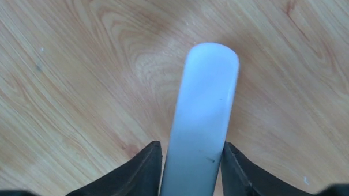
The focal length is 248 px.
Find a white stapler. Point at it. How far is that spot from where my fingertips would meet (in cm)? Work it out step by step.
Where the fingertips would meet: at (180, 147), depth ≈ 14.9 cm
White stapler: at (203, 112), depth ≈ 12.2 cm
Forward = object depth − fingertip depth = 12.2 − 14.9 = -2.7 cm
Right of the fingertips ≈ 1.2 cm
Down from the fingertips ≈ -2.0 cm
Distance = √(forward² + right² + down²) = √((-2.7)² + 1.2² + (-2.0)²) = 3.6 cm
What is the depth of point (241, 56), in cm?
15.7
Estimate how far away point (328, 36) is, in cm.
14.9
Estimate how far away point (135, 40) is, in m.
0.160
